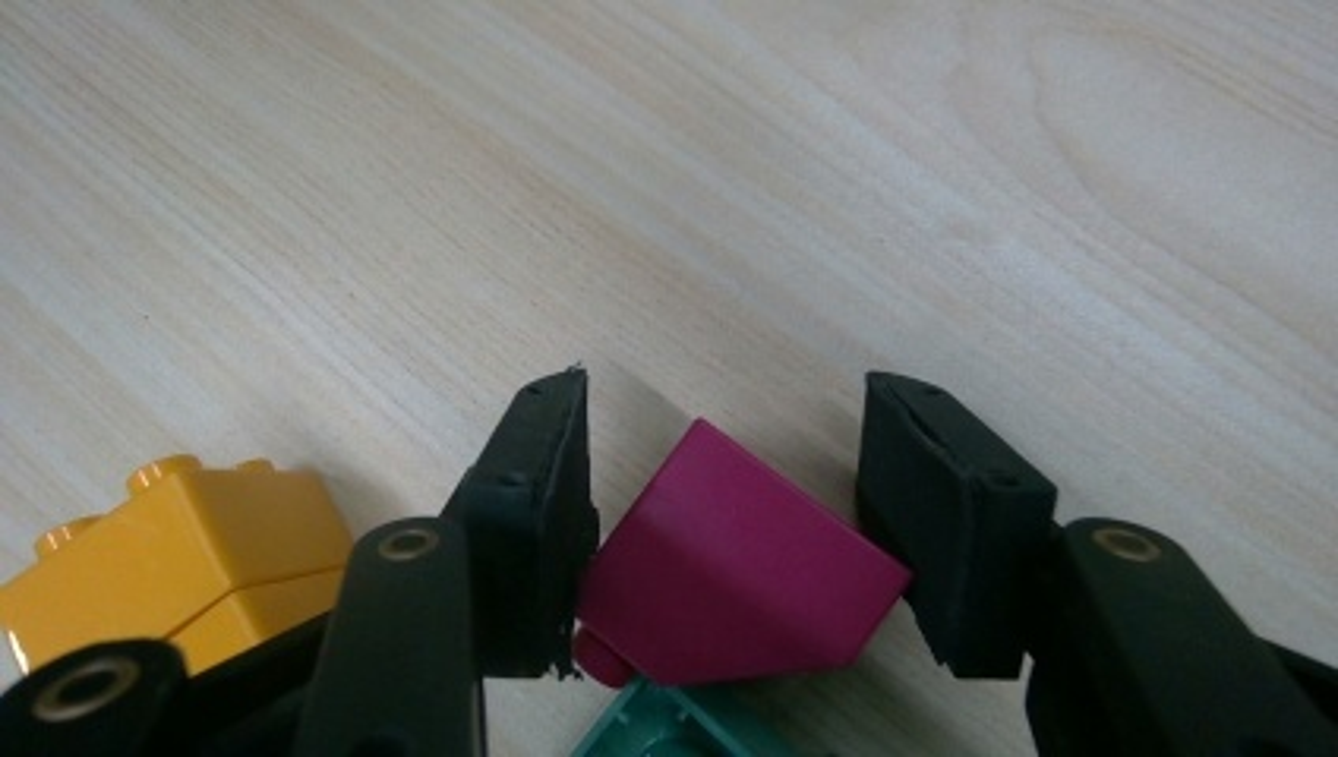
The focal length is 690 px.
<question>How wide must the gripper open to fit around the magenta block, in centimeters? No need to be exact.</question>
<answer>Roughly 3 centimeters</answer>
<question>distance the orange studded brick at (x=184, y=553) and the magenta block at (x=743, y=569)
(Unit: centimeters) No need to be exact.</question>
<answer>Roughly 7 centimeters</answer>
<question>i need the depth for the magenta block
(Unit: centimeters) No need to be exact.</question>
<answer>Roughly 8 centimeters</answer>
